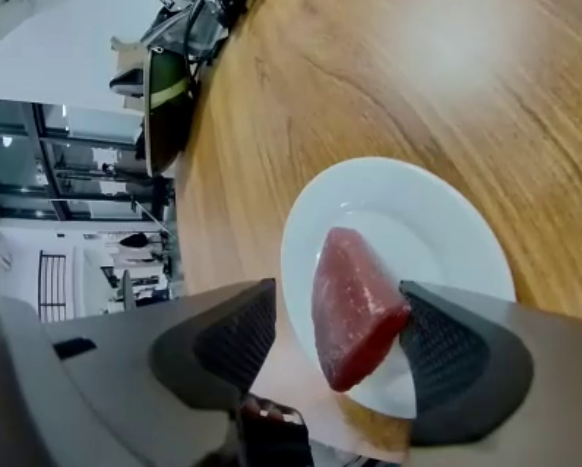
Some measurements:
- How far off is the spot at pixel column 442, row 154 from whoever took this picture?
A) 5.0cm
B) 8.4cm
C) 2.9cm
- B) 8.4cm
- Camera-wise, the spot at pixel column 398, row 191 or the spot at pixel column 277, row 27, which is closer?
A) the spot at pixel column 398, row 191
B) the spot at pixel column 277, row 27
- A) the spot at pixel column 398, row 191
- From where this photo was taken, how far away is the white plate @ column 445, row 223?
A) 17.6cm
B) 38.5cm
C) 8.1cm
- C) 8.1cm
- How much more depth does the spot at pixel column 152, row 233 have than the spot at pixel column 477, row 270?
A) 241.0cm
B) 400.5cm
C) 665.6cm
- B) 400.5cm
